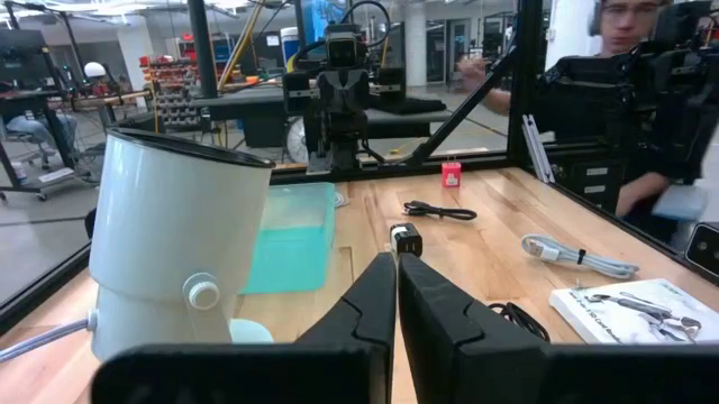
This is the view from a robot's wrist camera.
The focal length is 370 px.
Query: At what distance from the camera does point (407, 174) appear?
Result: 772 millimeters
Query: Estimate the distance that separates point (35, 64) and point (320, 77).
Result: 3651 millimeters
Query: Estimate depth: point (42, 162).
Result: 3146 millimeters
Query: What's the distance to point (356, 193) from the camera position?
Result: 689 millimeters
